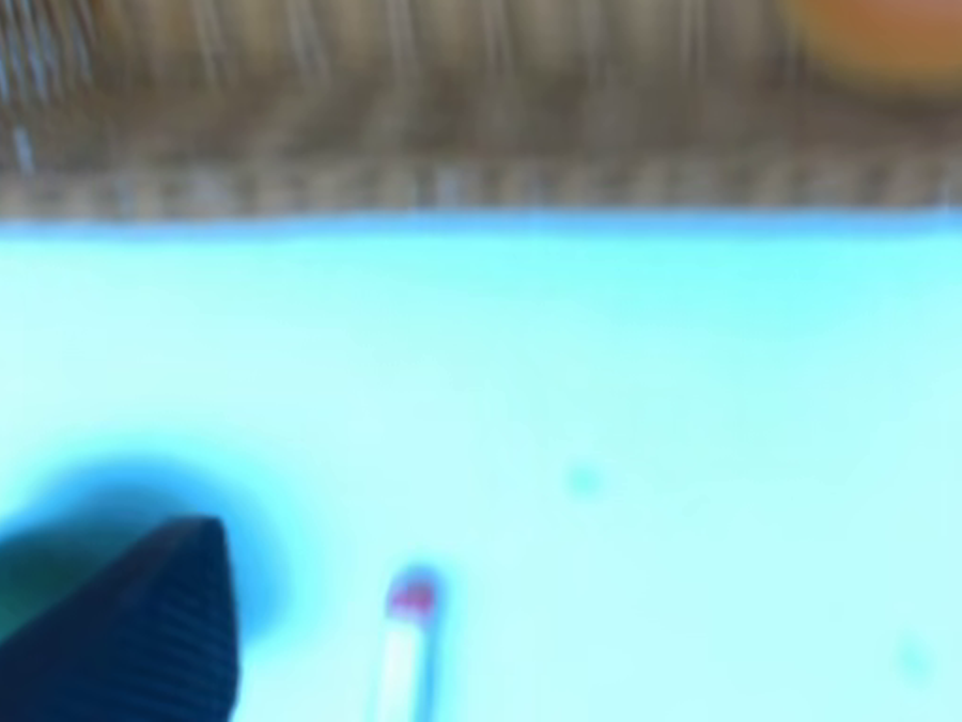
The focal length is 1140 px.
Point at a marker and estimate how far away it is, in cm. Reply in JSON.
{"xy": [410, 613], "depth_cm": 32.1}
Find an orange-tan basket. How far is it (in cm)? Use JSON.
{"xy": [252, 15], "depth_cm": 29.5}
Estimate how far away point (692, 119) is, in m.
0.262
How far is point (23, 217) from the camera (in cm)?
24.3
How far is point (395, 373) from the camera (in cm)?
31.7
